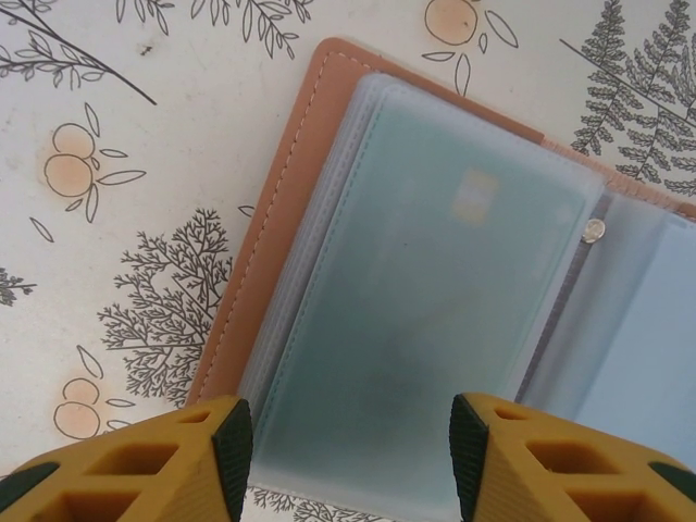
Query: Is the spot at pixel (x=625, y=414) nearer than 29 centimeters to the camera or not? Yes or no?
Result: Yes.
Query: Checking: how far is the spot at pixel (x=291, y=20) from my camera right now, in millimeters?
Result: Depth: 97 millimeters.
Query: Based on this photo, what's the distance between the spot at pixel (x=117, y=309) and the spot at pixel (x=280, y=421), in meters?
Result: I'd say 0.047 meters.
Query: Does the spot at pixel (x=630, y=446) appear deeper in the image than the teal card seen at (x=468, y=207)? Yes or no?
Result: No.
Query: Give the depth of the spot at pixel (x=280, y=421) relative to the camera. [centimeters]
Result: 10.1 centimeters or so.
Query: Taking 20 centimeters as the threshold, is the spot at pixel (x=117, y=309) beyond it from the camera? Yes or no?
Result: No.
